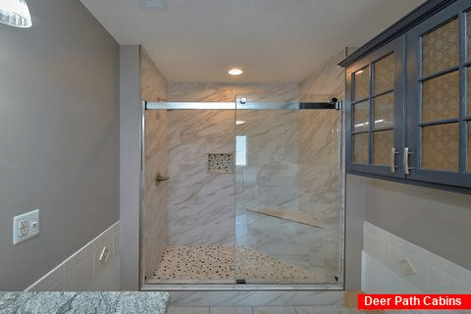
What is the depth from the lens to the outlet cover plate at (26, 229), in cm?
128.6
